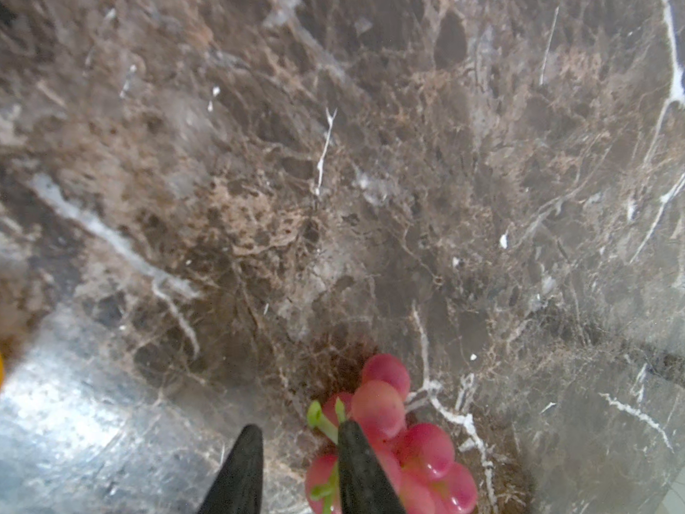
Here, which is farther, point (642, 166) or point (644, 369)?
point (644, 369)

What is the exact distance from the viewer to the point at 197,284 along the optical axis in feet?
0.296

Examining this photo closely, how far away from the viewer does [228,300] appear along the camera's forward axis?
0.317ft

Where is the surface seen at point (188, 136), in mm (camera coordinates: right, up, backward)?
(-42, 31, -81)

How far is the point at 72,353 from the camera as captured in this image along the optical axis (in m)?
0.076

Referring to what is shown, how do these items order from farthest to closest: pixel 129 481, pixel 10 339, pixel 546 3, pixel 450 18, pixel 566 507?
pixel 566 507
pixel 546 3
pixel 450 18
pixel 129 481
pixel 10 339

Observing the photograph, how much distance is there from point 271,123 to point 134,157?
0.039m

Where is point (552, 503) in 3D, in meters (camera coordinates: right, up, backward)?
(0.168, -0.188, -0.277)

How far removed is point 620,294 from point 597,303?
1.13 inches

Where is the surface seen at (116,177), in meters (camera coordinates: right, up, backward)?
(-0.058, 0.019, -0.074)

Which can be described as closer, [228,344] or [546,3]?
[228,344]

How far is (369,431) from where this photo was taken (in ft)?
0.343

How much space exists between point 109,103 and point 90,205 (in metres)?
0.024

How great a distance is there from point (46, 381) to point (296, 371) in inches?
2.97

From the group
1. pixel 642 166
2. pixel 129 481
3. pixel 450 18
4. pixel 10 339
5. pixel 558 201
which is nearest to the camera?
pixel 10 339

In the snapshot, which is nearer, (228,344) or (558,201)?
(228,344)

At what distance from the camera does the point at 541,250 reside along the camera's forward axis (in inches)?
7.12

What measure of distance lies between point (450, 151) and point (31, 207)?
0.136 meters

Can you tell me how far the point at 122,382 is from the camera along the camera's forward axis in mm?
85

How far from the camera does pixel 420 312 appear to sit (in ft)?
0.473

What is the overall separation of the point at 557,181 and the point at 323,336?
14.0 centimetres

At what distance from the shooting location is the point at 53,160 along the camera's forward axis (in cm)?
6.6

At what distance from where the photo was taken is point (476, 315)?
16.5 cm
